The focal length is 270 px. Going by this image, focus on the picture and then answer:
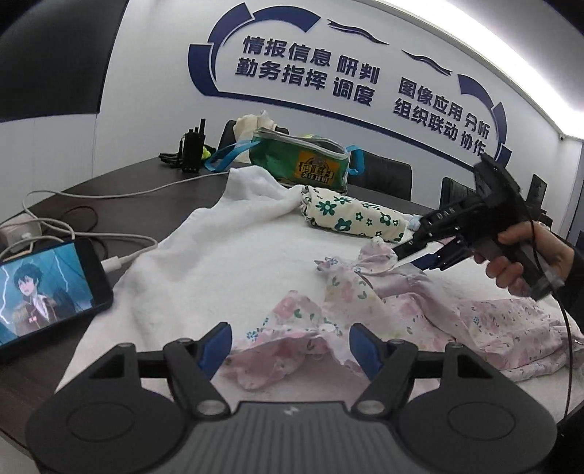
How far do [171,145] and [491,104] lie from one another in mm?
3827

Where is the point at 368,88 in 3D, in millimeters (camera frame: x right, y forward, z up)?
(788, 2282, 1796)

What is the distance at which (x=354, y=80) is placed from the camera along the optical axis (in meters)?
2.25

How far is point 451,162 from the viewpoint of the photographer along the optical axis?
8.663 ft

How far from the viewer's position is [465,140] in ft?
8.21

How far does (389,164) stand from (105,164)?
2612 millimetres

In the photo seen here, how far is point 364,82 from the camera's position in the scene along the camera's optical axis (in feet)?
7.39

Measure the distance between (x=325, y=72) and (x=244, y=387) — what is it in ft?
9.42

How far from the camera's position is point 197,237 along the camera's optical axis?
304 mm

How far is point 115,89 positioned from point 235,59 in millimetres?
1237

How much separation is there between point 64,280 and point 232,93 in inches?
107.72

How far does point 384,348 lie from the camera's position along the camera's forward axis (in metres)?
0.10

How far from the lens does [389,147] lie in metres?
2.59

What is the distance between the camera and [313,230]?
0.46 meters

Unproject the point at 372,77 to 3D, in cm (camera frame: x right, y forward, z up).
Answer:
(82.8, 221.9, 191.2)

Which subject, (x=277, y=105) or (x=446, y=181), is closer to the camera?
(x=446, y=181)

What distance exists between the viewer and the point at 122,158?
2272 mm

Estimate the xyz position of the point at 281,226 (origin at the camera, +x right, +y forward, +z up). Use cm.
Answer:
(-1.7, 44.1, 5.8)

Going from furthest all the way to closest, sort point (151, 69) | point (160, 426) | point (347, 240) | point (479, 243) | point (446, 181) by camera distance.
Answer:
point (151, 69) → point (446, 181) → point (347, 240) → point (479, 243) → point (160, 426)

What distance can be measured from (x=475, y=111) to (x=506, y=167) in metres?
0.92

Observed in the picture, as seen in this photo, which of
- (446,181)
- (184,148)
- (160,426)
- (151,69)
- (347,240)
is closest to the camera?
(160,426)

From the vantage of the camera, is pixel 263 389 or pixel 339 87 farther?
pixel 339 87

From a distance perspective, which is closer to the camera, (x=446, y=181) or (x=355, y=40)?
(x=446, y=181)
